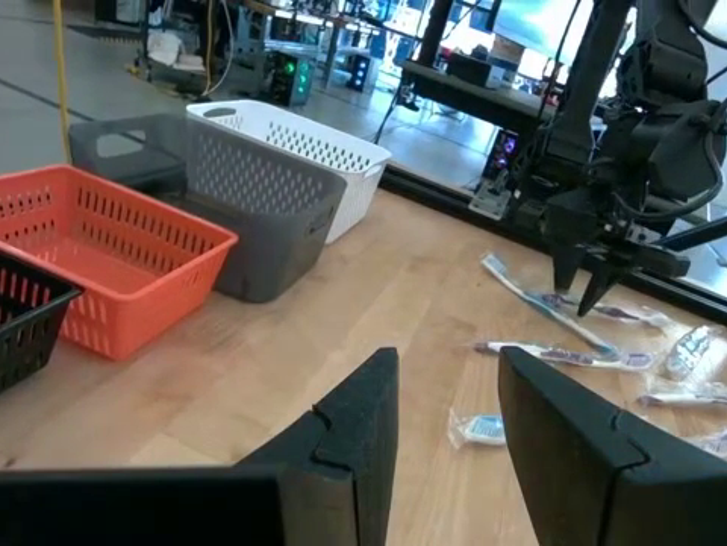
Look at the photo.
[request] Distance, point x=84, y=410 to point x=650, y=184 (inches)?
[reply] 17.3 inches or so.
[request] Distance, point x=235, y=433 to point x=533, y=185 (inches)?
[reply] 21.9 inches or so.
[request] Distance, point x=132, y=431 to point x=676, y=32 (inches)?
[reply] 22.1 inches or so.
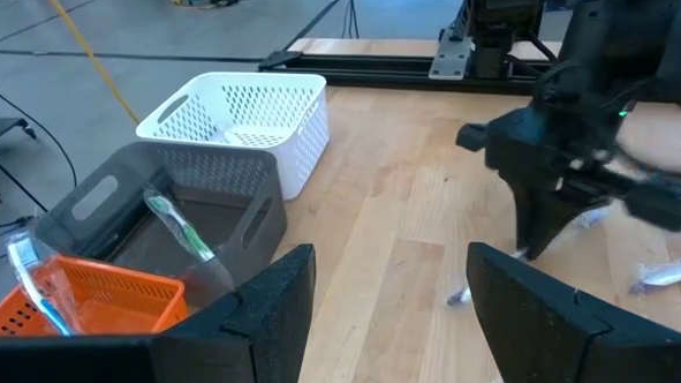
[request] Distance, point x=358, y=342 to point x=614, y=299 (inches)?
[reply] 8.2 inches or so.
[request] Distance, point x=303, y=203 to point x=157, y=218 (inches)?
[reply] 6.9 inches or so.
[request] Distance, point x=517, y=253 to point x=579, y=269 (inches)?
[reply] 2.1 inches or so.
